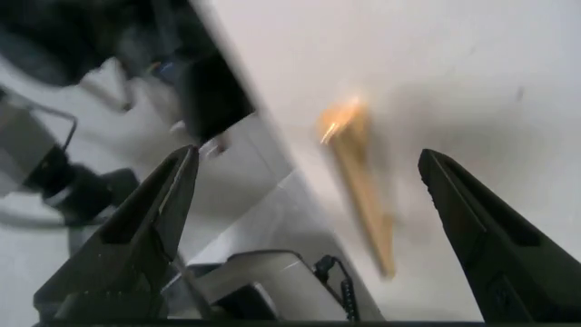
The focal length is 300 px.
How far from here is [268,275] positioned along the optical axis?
2.409 ft

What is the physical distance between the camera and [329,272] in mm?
742

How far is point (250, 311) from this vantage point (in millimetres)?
682

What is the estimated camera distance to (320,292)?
2.226 ft

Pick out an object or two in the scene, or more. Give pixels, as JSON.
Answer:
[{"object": "handle", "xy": [364, 185]}]

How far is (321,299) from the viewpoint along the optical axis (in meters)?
0.670
